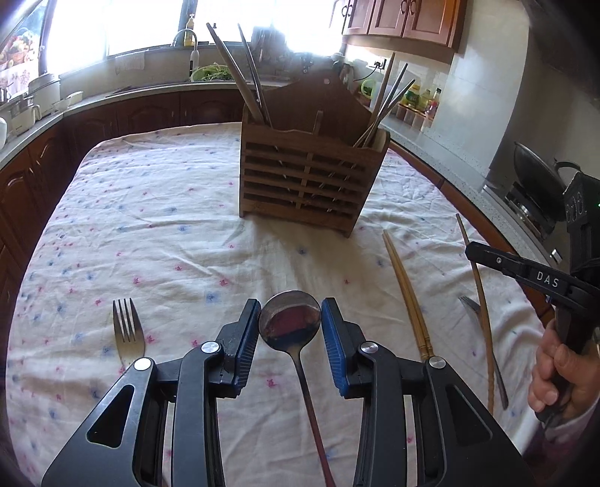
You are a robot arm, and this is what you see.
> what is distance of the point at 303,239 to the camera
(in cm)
26.5
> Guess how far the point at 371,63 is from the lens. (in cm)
124.4
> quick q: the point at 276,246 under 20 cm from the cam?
No.
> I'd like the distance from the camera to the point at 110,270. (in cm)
18.3
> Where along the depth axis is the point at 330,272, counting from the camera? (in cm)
23.7
